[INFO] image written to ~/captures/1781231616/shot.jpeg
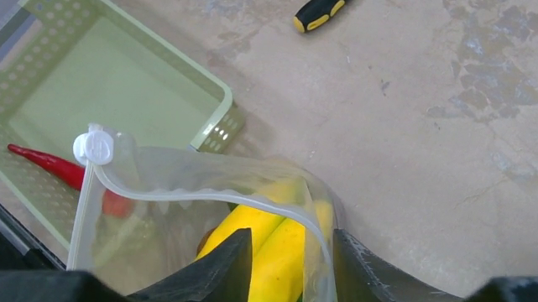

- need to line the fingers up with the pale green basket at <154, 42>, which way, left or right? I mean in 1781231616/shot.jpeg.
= left
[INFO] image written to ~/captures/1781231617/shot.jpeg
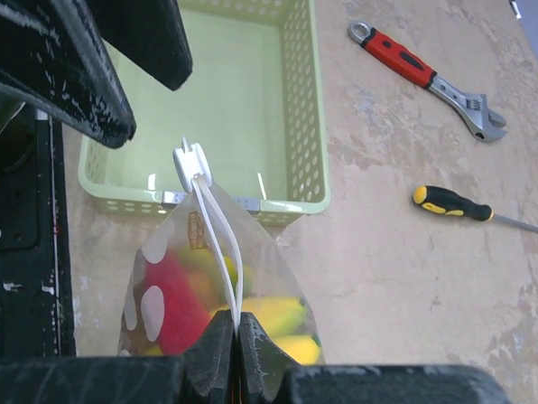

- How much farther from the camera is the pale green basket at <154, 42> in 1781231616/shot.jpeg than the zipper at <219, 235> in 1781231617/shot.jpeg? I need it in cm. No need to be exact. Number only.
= 26
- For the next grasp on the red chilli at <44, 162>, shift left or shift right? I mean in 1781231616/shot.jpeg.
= left
